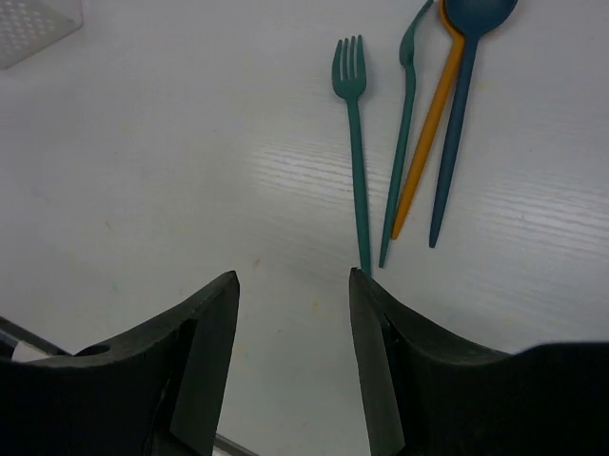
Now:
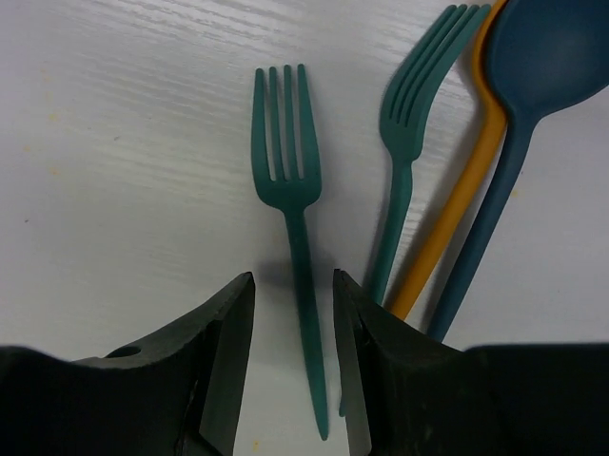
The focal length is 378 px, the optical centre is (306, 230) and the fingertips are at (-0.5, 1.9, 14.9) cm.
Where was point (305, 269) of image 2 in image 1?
[358, 142]
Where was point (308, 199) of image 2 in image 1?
[359, 90]
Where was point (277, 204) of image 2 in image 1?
[343, 95]
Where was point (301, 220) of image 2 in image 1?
[356, 107]
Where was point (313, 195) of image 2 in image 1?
[362, 87]
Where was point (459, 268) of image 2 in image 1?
[447, 141]
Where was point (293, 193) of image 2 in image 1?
[352, 87]
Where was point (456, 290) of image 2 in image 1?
[447, 158]
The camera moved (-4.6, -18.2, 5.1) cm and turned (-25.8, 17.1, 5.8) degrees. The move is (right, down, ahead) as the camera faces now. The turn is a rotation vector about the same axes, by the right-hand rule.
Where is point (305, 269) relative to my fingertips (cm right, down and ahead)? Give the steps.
In image 1: (358, 142)
Lens distortion: small
Corrected for the turn = (358, 142) rotated by (25.8, -17.1, -5.8) degrees = (219, -78)
Shift in y = -78 - 269 = -347 px
Pixels from centre = -78 - 230 = -308 px
Depth = (focal length * move down - pixels from centre * move ahead) / shift = (378 * (-18.2) - (-308) * 5.1) / (-347) = (-6879.6 - (-1570.8)) / (-347) = -5308.8 / (-347) = 15.3 cm
Right of the camera = (x - centre x) * depth / focal length = (305 - 306) * 15.3 / 378 = 0.0 cm
Down from the camera = (y - centre y) * depth / focal length = (269 - 230) * 15.3 / 378 = 1.6 cm
Offset = (right, down, depth) - fingertips = (0.0, 1.6, 15.3) - (-0.5, 1.9, 14.9) = (0.5, -0.3, 0.4) cm
Between the fingers? maybe
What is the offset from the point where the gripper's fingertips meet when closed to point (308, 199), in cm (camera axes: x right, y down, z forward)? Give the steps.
In image 1: (359, 90)
Lens distortion: small
Corrected for the turn = (359, 90) rotated by (25.8, -17.1, -5.8) degrees = (211, -167)
Shift in y = -167 - 199 = -366 px
Pixels from centre = -167 - 230 = -397 px
Depth = (focal length * move down - pixels from centre * move ahead) / shift = (378 * (-18.2) - (-397) * 5.1) / (-366) = (-6879.6 - (-2024.7)) / (-366) = -4854.9 / (-366) = 13.3 cm
Right of the camera = (x - centre x) * depth / focal length = (308 - 306) * 13.3 / 378 = 0.1 cm
Down from the camera = (y - centre y) * depth / focal length = (199 - 230) * 13.3 / 378 = -1.1 cm
Offset = (right, down, depth) - fingertips = (0.1, -1.1, 13.3) - (-0.5, 1.9, 14.9) = (0.6, -3.0, -1.6) cm
Between the fingers? no
